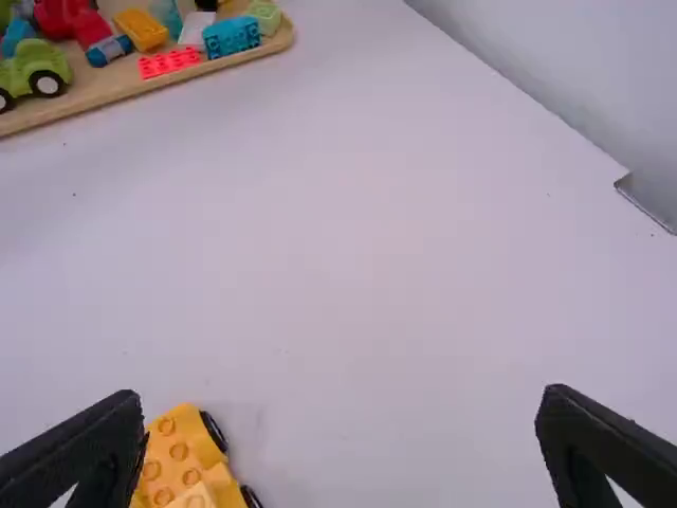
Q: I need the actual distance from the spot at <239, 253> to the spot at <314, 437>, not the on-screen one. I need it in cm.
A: Straight line: 14.8 centimetres.
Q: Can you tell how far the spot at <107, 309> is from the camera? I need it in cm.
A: Depth: 29.7 centimetres.
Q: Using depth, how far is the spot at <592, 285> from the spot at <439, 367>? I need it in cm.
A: It comes to 14.0 centimetres.
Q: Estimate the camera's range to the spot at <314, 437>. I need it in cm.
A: The spot at <314, 437> sits about 25.3 centimetres away.
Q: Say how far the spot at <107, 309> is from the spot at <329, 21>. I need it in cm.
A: Roughly 41.8 centimetres in a straight line.
